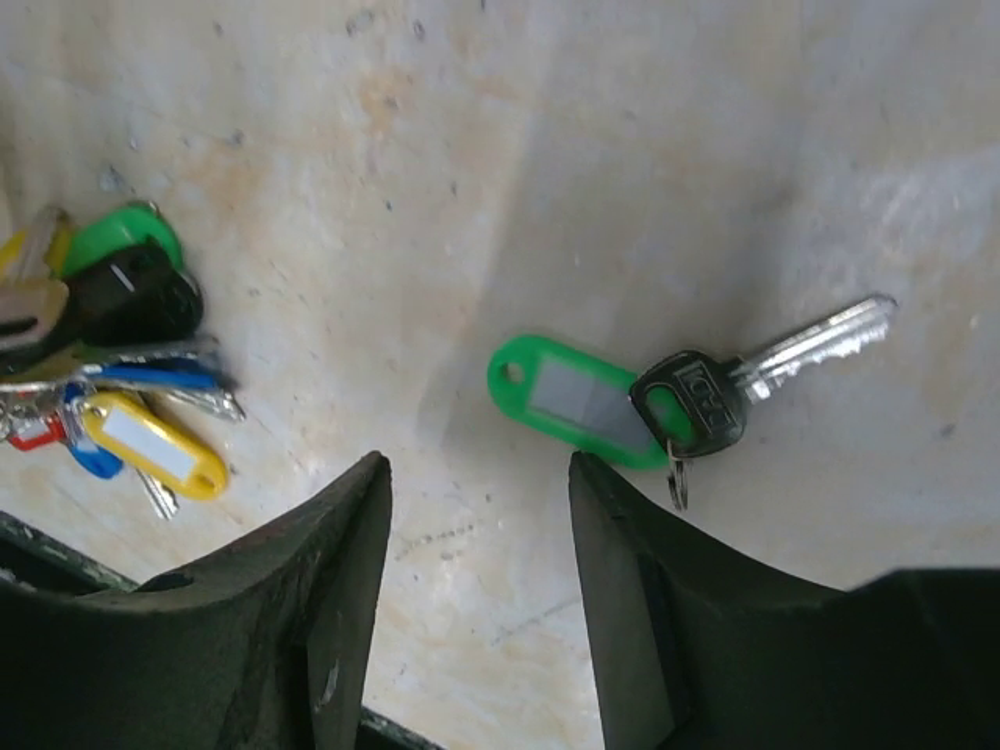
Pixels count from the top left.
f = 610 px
**How far must the jaws travel forward to reach the level of the green-tagged key @ (x=550, y=386) (millimeters)? Tell me briefly.**
The green-tagged key @ (x=550, y=386) is 11mm ahead.

**How far do I need to slide sideways to line up with the red-tagged key @ (x=47, y=430) (millimeters)? Tell me briefly.**
My estimate is 148mm to the left.

**Advance the TCP 68mm along its approach direction: would it remain short of the red-tagged key @ (x=47, y=430)? Answer yes or no.**
No.

**How far must the arm move sideways so the gripper is aligned with the green-tagged key @ (x=550, y=386) (millimeters)? Tell me briefly.**
It's 16mm to the right.

